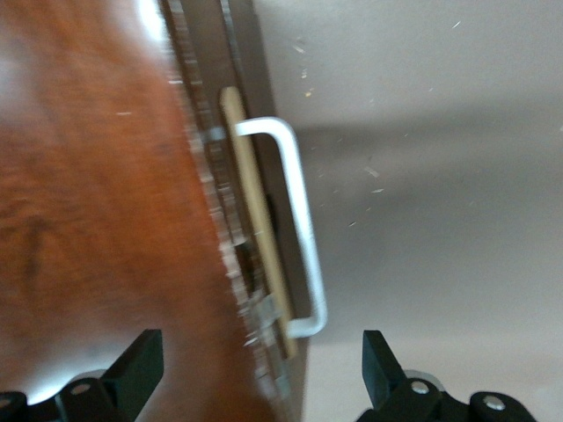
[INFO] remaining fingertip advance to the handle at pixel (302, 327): 4 in
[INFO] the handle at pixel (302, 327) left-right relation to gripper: right
